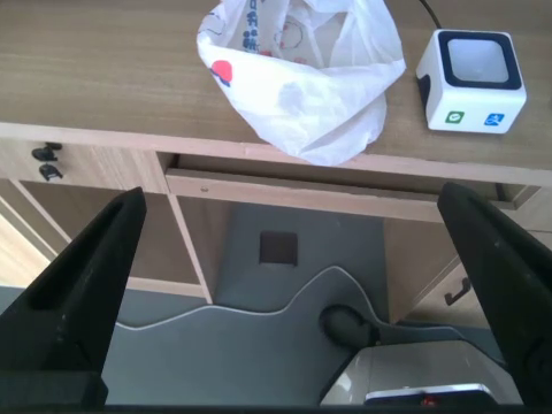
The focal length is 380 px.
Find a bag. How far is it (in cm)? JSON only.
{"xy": [301, 69], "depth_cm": 38.7}
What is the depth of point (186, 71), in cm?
52.2
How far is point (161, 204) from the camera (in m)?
1.090
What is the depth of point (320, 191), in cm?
53.9
